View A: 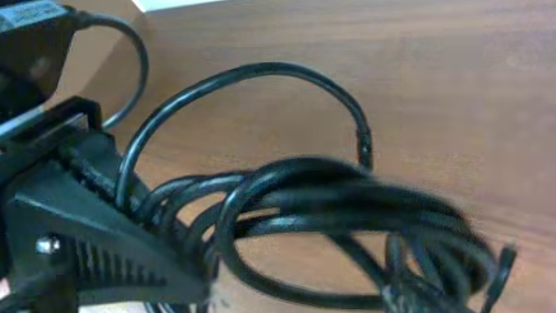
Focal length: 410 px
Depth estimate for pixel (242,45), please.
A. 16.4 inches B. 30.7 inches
B
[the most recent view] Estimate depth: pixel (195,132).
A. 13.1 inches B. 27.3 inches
B
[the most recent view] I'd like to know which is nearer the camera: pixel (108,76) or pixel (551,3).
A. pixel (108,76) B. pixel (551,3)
B
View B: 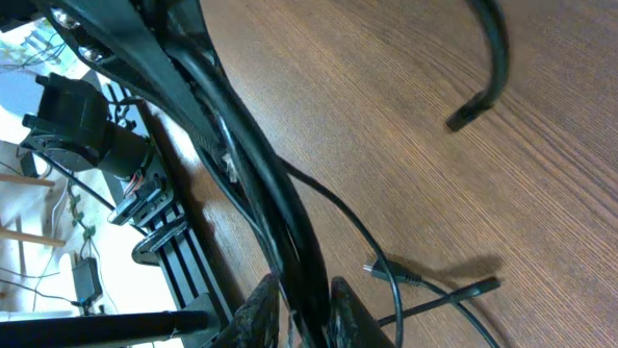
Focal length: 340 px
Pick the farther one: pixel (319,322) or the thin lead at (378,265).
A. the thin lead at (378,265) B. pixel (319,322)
A
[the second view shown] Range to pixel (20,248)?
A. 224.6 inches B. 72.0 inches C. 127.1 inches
B
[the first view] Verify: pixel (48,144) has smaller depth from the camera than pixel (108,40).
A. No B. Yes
B
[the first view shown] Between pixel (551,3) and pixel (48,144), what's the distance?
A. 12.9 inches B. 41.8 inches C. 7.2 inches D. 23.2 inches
D
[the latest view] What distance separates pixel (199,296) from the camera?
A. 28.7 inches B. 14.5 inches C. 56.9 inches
B
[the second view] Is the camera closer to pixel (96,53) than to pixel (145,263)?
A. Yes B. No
A
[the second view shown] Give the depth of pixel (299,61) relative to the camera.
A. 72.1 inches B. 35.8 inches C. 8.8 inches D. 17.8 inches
D
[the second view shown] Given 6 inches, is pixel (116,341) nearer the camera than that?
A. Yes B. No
B
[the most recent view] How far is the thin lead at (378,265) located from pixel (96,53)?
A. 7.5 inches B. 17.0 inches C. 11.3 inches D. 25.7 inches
C
